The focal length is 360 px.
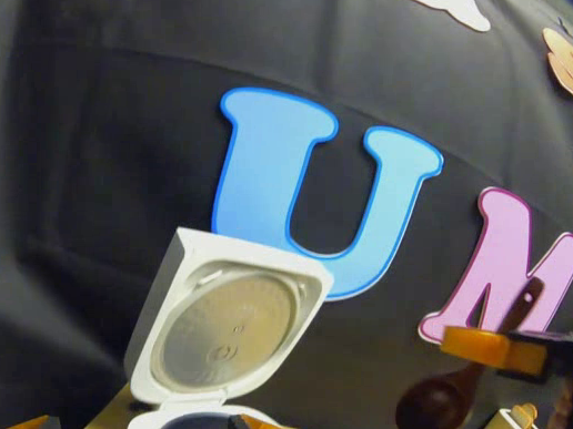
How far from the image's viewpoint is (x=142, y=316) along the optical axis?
332 millimetres

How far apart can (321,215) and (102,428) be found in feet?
1.743

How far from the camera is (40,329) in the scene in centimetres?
48.1

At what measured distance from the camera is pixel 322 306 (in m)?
0.543

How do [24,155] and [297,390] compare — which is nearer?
[24,155]

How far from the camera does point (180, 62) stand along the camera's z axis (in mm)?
475

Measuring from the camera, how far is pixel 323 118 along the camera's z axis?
50.3 centimetres

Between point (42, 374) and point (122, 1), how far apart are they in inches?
31.28

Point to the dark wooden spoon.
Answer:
(433,404)

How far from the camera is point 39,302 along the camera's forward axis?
484 mm

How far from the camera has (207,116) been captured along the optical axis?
489mm

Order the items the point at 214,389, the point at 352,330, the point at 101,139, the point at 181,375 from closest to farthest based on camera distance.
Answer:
the point at 181,375 < the point at 214,389 < the point at 101,139 < the point at 352,330

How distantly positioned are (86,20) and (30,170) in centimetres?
31.2

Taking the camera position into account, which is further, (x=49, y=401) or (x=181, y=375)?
(x=49, y=401)

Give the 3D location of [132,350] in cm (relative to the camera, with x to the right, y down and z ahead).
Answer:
(-15.9, 16.8, 33.0)

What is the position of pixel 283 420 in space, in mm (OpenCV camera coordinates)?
(30, 438, 585)

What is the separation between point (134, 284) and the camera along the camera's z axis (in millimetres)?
507

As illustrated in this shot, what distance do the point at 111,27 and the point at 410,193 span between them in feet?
1.762
